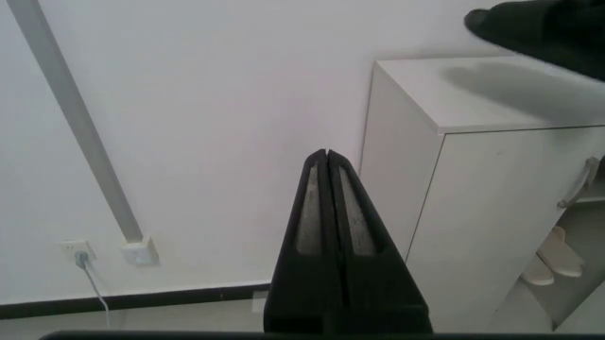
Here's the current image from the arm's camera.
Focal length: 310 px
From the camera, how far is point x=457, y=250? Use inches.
17.4 inches

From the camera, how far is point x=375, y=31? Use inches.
19.4 inches

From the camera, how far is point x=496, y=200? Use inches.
15.3 inches

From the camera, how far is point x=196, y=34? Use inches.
18.5 inches

